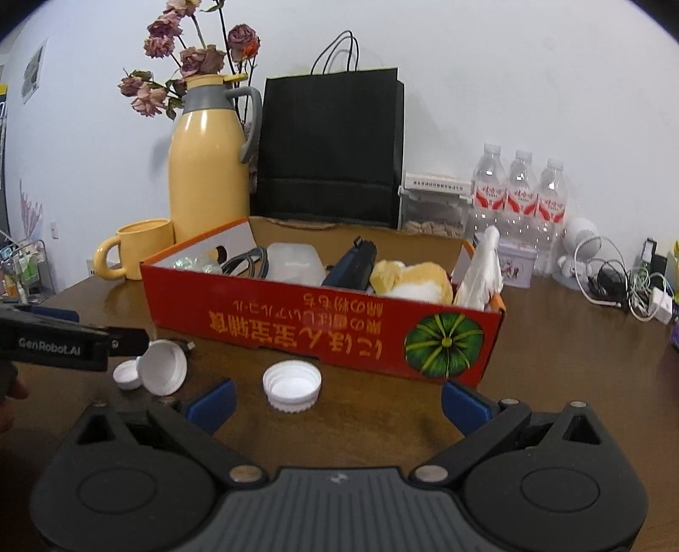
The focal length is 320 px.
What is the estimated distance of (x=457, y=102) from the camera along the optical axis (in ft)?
1.557

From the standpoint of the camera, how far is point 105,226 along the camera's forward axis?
2.955ft

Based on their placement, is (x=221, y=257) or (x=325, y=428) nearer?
(x=325, y=428)

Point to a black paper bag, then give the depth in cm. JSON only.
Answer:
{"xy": [331, 149], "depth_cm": 48.6}

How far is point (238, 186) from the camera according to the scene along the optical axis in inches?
18.03

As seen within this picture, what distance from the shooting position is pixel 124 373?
211mm

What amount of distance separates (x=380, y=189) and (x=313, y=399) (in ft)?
1.239

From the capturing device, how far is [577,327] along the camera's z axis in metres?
0.336

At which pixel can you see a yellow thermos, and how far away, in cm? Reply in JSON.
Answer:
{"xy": [208, 170], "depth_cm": 41.5}

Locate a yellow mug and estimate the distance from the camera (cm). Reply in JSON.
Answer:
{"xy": [136, 249], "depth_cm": 39.3}

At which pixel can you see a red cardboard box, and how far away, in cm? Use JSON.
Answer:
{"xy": [323, 327], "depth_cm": 24.1}

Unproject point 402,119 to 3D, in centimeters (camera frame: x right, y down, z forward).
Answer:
(10.4, -31.5, 45.9)

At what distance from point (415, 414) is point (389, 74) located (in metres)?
0.474

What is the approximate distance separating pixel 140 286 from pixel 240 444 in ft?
1.100

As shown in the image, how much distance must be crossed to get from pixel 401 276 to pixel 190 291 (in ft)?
0.640

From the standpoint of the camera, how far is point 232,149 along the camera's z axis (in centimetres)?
42.2

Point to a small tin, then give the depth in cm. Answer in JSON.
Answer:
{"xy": [516, 261], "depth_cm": 43.9}

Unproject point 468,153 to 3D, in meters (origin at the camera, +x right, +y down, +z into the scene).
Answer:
(0.243, -0.290, 0.513)

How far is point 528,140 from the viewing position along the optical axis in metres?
0.460

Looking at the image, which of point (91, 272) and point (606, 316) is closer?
point (606, 316)

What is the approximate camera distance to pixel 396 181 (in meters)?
0.476

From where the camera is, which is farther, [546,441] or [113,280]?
[113,280]
